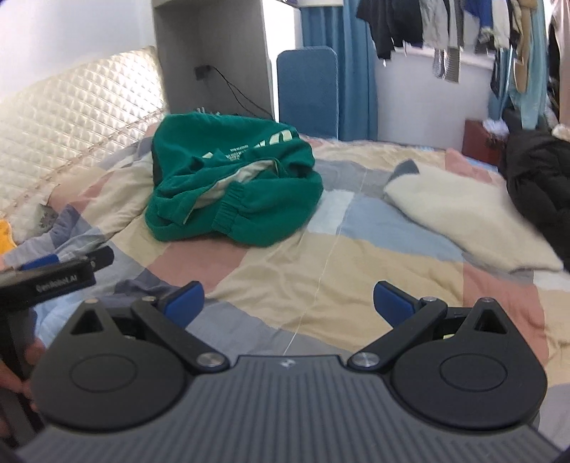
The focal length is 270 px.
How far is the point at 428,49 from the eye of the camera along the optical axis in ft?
5.40

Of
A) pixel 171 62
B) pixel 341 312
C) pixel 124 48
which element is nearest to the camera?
pixel 341 312

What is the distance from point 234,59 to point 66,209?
4.319ft

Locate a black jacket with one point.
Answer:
[538, 182]

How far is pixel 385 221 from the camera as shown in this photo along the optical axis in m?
0.51

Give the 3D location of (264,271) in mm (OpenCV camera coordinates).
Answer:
(-44, 79, 441)

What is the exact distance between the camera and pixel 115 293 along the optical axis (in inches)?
16.33

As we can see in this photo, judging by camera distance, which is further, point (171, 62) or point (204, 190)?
point (171, 62)

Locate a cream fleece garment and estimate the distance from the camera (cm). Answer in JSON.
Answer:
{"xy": [463, 217], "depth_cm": 44.0}

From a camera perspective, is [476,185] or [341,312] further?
[476,185]

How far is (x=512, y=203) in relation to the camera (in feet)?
1.46

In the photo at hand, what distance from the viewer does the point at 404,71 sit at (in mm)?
1884

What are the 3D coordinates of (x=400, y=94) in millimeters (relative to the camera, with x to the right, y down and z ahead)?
(987, -1167, 2027)

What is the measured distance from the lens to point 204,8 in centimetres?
118.8

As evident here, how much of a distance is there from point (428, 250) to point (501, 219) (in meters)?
0.19

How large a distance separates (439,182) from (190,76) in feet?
5.10

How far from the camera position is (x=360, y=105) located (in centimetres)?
214.5

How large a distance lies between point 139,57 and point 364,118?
6.218ft

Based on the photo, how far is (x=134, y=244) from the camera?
549 millimetres
